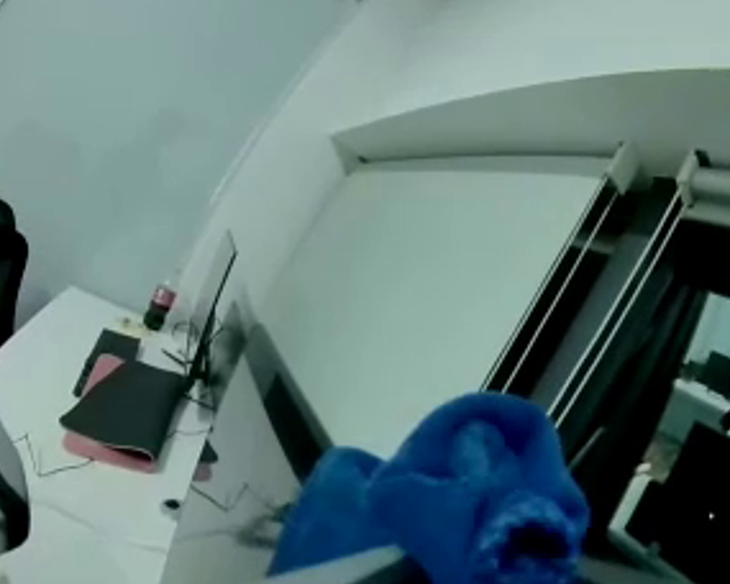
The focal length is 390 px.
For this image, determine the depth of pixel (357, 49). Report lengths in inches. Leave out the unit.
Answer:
64.9
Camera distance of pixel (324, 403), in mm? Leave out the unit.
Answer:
1009
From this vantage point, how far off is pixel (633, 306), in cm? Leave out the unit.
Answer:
54.2
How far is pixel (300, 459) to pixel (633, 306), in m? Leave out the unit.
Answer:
0.601
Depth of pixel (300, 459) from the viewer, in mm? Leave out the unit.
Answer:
182
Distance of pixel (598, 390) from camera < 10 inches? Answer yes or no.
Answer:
No
